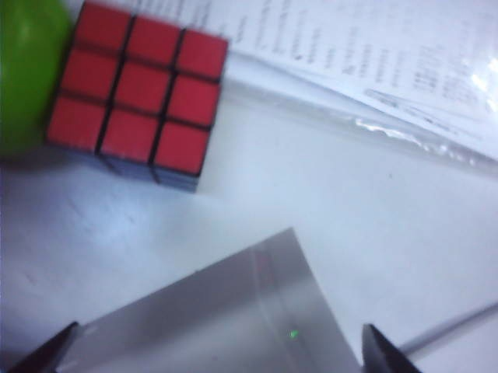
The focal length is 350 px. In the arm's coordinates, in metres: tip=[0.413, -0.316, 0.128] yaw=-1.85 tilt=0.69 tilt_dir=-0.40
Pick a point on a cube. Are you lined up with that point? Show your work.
Cube: pixel (192, 105)
Spot straight below the gripper: (218, 291)
Gap right in the image ≈ -0.013 m
Gap up in the image ≈ 0.074 m
Image right, in the arm's axes = (cos(yaw), sin(yaw)) = (cos(-1.85), sin(-1.85)) = (-0.276, -0.961)
Image up, in the arm's axes = (-sin(yaw), cos(yaw)) = (0.961, -0.276)
Move = gap right × image right + gap up × image up = -0.013 × (-0.276, -0.961) + 0.074 × (0.961, -0.276) = (0.075, -0.008) m
New position = tip + move = (0.413, -0.316) + (0.075, -0.008) = (0.488, -0.324) m
Distance to move = √(0.075² + (-0.008)²) = 0.075 m
Lined up (within 0.02 m)? 0.075 ≥ 0.02, so no
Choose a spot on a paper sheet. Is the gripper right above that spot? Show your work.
Paper sheet: pixel (415, 60)
Spot straight below the gripper: (218, 291)
Gap right in the image ≈ 0.109 m
Gap up in the image ≈ 0.132 m
Image right, in the arm's axes = (cos(yaw), sin(yaw)) = (cos(-1.85), sin(-1.85)) = (-0.276, -0.961)
Image up, in the arm's axes = (-sin(yaw), cos(yaw)) = (0.961, -0.276)
Move = gap right × image right + gap up × image up = 0.109 × (-0.276, -0.961) + 0.132 × (0.961, -0.276) = (0.097, -0.141) m
New position = tip + move = (0.413, -0.316) + (0.097, -0.141) = (0.510, -0.457) m
Distance to move = √(0.097² + (-0.141)²) = 0.171 m
Lined up (within 0.02 m)? 0.171 ≥ 0.02, so no
